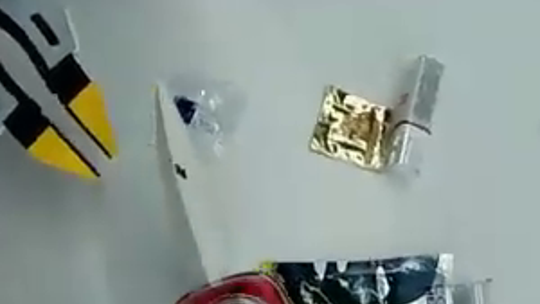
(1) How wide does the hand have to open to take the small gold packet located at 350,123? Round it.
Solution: about 6cm
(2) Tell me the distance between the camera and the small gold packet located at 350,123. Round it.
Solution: about 33cm
